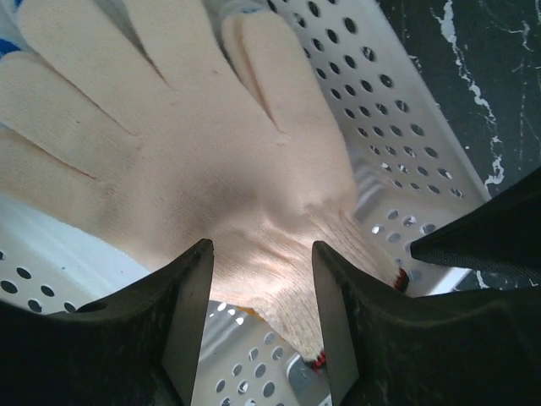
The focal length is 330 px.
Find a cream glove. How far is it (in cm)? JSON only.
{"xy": [149, 151], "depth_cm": 14.7}
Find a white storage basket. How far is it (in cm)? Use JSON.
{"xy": [57, 268], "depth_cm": 19.1}
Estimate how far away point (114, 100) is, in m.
0.141
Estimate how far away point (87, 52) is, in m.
0.137
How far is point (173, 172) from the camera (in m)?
0.149
